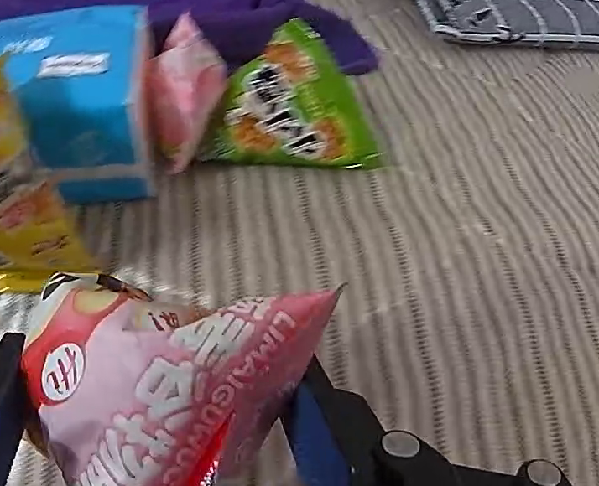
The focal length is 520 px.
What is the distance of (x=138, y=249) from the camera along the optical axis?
19.8 centimetres

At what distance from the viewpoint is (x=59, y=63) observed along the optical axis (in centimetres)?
17.9

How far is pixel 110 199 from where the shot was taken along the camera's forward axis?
21.1 cm

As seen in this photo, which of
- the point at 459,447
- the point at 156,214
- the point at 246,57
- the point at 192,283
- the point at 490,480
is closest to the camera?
the point at 490,480

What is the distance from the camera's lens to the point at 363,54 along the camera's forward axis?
291mm

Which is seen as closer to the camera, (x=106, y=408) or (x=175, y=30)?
(x=106, y=408)

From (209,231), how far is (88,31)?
0.332ft

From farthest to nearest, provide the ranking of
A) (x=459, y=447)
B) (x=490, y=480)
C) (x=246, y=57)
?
(x=246, y=57) > (x=459, y=447) > (x=490, y=480)

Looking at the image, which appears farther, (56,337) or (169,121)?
(169,121)

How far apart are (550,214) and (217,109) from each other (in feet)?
0.542

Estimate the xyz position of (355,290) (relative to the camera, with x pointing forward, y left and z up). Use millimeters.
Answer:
(196, -22, -18)

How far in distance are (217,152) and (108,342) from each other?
0.477 feet

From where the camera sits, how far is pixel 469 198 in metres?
0.236

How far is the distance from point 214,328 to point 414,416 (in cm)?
10.8

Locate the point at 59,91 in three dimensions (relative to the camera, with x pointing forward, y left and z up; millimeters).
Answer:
(171, 87, 57)

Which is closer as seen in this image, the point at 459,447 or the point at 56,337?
the point at 56,337

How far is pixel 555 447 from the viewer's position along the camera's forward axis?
0.164 metres

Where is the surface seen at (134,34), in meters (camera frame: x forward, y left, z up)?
(0.198, 0.067, 0.089)

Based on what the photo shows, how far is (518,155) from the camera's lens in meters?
0.259

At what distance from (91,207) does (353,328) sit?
0.398 ft

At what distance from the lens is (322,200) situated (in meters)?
0.226

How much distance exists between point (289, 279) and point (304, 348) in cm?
9.9

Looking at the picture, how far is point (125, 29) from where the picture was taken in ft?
0.656
